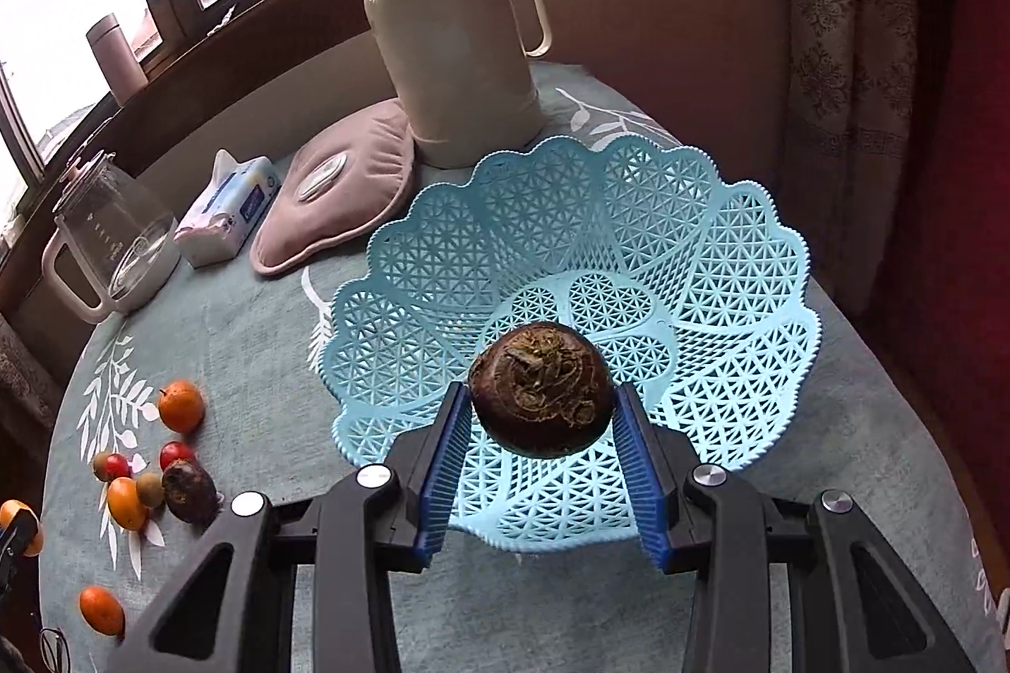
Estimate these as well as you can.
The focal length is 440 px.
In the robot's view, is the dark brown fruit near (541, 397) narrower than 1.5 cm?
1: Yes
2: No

2

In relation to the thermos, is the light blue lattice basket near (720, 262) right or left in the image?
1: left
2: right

2

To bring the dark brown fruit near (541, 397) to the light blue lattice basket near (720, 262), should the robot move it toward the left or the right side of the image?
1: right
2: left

1

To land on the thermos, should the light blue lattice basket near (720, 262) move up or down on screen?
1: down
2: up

2

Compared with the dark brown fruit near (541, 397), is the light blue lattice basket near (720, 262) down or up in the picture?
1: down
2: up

2

